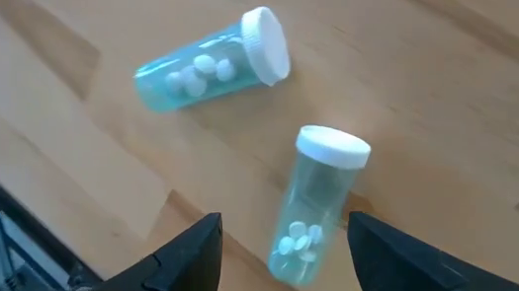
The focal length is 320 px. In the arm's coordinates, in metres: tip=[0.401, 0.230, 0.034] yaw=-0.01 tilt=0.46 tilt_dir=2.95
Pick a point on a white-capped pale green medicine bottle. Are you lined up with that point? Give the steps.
White-capped pale green medicine bottle: pixel (334, 153)
Spot straight below the gripper: (310, 204)
Gap right in the image ≈ 0.009 m
Gap up in the image ≈ 0.023 m
Image right, in the arm's axes = (cos(yaw), sin(yaw)) = (cos(-0.01), sin(-0.01)) = (1.000, -0.010)
Image up, in the arm's axes = (-sin(yaw), cos(yaw)) = (0.010, 1.000)
Move = gap right · image right + gap up · image up = 0.009 · (1.000, -0.010) + 0.023 · (0.010, 1.000) = (0.009, 0.023) m
Target = tip + move = (0.401, 0.230) + (0.009, 0.023) = (0.410, 0.253) m
Distance to move = √(0.009² + 0.023²) = 0.025 m
Lined up (within 0.02 m)? 0.025 ≥ 0.02, so no
